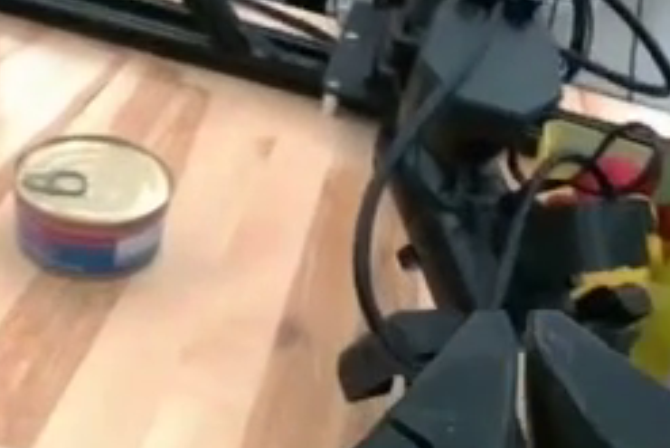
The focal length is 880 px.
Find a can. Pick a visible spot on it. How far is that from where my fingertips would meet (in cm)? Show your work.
Where the fingertips would meet: pixel (518, 344), depth ≈ 10.9 cm
Can: pixel (93, 188), depth ≈ 48.7 cm
Ahead = object depth − fingertip depth = 48.7 − 10.9 = 37.8 cm
Right of the fingertips ≈ -19.9 cm
Down from the fingertips ≈ -2.2 cm
Straight-line distance = √(ahead² + right² + down²) = √(37.8² + (-19.9)² + (-2.2)²) = 42.8 cm
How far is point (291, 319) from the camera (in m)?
0.505
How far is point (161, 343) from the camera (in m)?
0.462
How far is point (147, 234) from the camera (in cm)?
49.2
